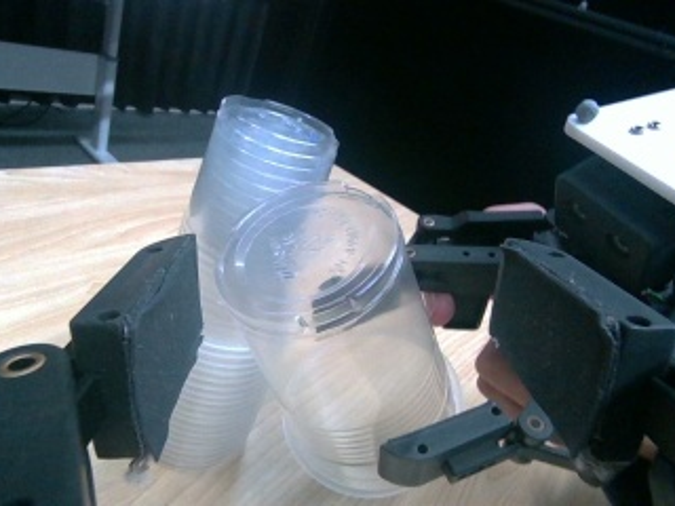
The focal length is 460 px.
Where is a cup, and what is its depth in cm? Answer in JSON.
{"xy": [317, 283], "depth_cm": 10.9}
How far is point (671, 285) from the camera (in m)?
0.16
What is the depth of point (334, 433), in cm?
13.9
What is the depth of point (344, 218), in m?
0.12
